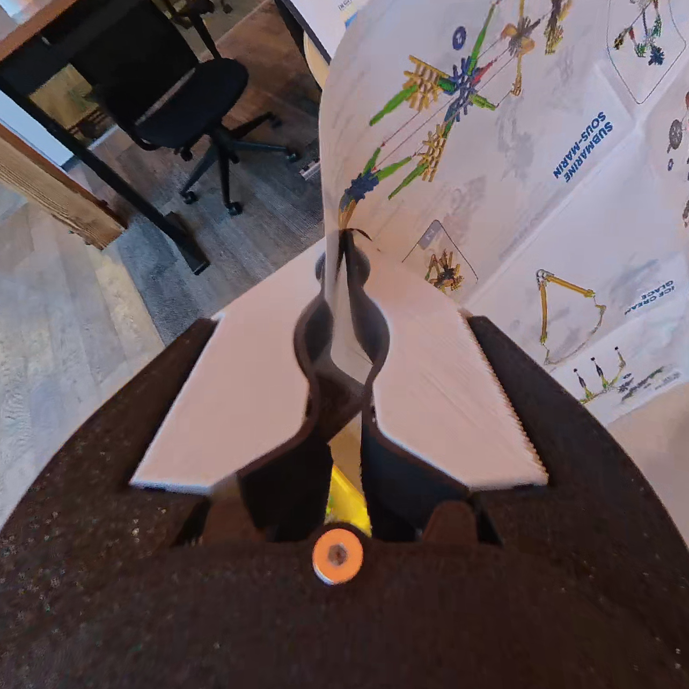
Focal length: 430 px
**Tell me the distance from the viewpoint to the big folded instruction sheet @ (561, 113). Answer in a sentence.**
The depth of the big folded instruction sheet @ (561, 113) is 15.0 centimeters.

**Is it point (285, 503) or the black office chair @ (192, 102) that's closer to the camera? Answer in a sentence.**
When point (285, 503) and the black office chair @ (192, 102) are compared by distance to the camera, the closer is point (285, 503).

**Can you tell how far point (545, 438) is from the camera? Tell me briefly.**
Measured from the camera, point (545, 438) is 7.4 centimeters away.

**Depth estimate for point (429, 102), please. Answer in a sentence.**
In this image, the depth of point (429, 102) is roughly 11.9 centimeters.

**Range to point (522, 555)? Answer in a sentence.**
From where the picture was taken, point (522, 555) is about 5.8 centimeters away.

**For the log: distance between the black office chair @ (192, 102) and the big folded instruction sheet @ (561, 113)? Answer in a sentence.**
The straight-line distance between the black office chair @ (192, 102) and the big folded instruction sheet @ (561, 113) is 207.8 centimeters.

